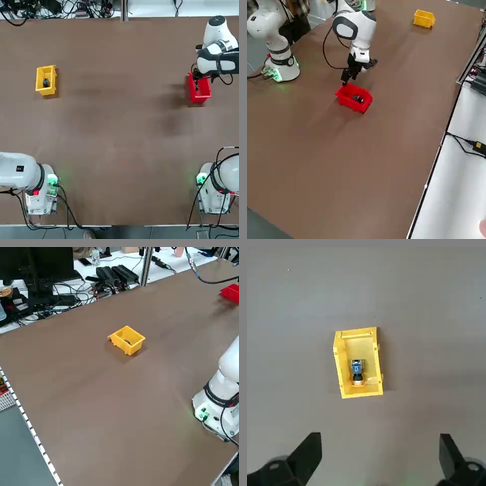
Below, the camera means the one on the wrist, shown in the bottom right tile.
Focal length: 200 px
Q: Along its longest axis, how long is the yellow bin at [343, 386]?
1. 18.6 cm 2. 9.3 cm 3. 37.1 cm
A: 1. 18.6 cm
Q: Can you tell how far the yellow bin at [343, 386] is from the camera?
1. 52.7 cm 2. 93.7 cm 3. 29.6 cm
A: 1. 52.7 cm
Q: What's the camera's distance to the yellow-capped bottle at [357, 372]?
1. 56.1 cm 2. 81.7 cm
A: 1. 56.1 cm
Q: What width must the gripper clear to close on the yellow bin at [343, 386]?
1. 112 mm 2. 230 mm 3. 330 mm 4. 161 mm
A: 1. 112 mm
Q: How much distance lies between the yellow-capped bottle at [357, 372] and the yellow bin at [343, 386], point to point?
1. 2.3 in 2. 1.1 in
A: 1. 2.3 in
